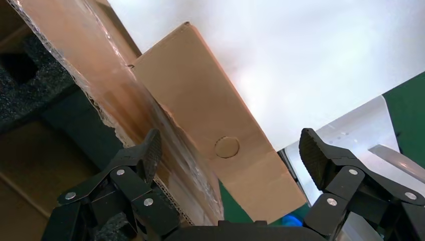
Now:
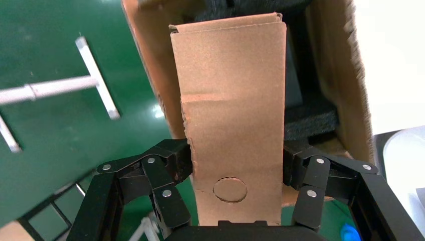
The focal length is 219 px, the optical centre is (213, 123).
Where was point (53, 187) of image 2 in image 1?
out of view
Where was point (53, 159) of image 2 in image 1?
out of view
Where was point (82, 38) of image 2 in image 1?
out of view
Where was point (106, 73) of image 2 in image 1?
out of view
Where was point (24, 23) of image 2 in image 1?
out of view
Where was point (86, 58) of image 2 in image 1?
out of view
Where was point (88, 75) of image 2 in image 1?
out of view
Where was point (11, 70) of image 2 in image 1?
out of view
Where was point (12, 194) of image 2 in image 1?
out of view
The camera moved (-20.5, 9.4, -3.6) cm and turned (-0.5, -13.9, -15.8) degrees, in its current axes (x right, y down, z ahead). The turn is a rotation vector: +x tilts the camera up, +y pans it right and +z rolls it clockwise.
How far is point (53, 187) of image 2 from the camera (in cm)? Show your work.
Match in image 1: out of view, so can't triangulate
Depth by eye ≈ 165.0 cm
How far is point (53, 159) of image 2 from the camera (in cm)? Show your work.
Match in image 1: out of view, so can't triangulate
Depth by eye ≈ 156.0 cm
